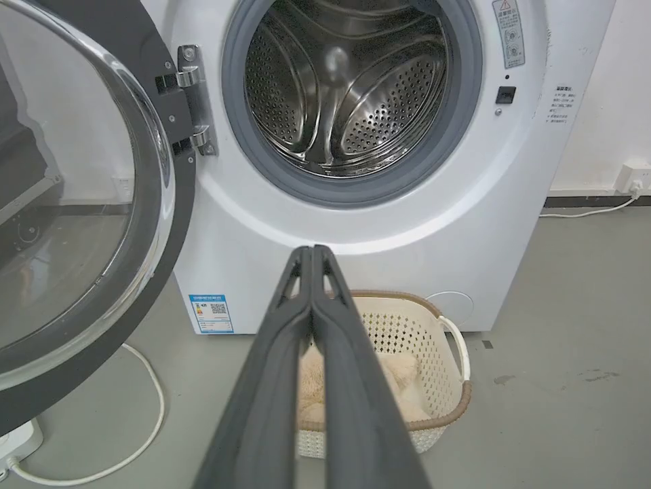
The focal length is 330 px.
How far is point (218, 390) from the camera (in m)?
0.615
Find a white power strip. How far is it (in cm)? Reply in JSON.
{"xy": [20, 442], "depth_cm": 51.7}
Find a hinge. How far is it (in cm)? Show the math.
Position in the image: (189, 75)
Edges: (184, 45), (206, 155)
Size in the image = √((206 - 184)² + (155 - 45)²) = 112 px
Physical size ≈ 14.1 cm
Distance = focal length · physical size / size in the image = 330 · 14.1 / 112 = 41.5 cm
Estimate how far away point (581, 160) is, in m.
1.033
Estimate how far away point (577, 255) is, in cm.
91.6
